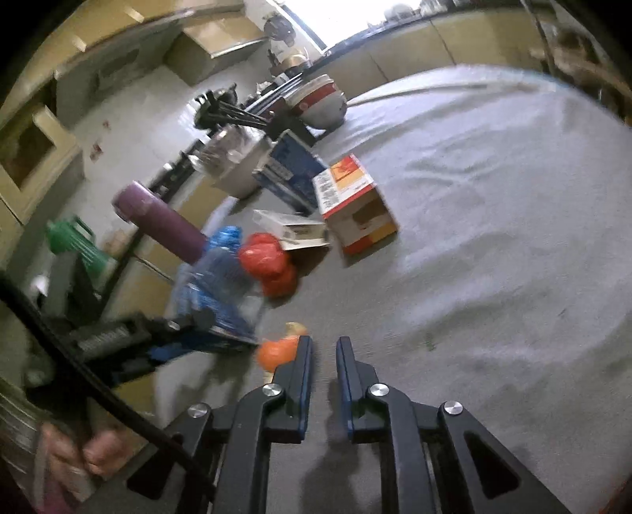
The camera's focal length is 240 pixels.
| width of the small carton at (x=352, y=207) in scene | 1.7 in |
